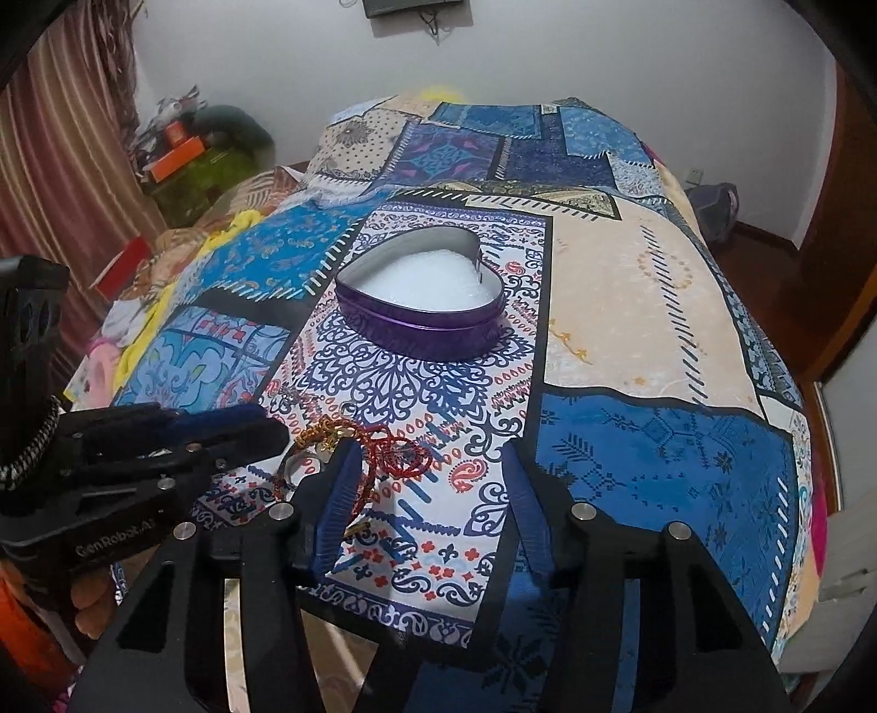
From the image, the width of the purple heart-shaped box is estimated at 10 centimetres.
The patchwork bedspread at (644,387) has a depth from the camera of 16 centimetres.
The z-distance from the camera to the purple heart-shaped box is 18 centimetres.
